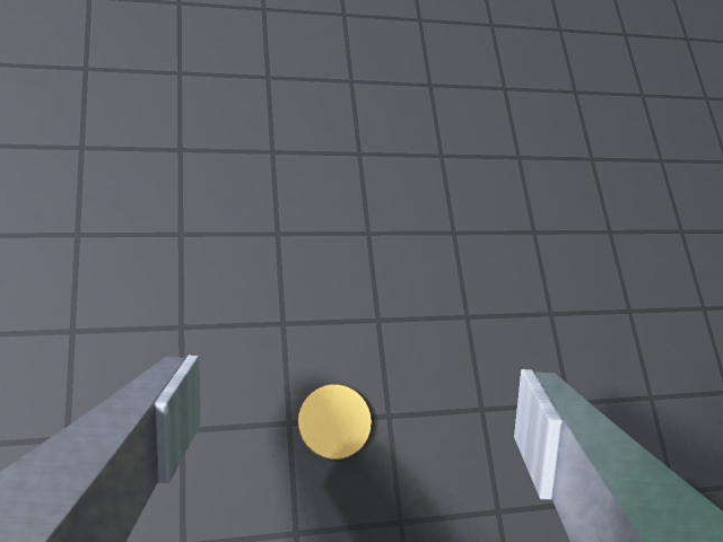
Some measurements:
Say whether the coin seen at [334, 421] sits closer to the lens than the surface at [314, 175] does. Yes.
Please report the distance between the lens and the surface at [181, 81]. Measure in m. 0.197 m.
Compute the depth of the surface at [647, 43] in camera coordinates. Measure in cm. 24.4 cm.
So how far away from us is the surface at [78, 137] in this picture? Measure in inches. 7.3 in.
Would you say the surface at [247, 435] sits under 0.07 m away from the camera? No.
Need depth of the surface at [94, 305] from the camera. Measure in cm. 16.9 cm.
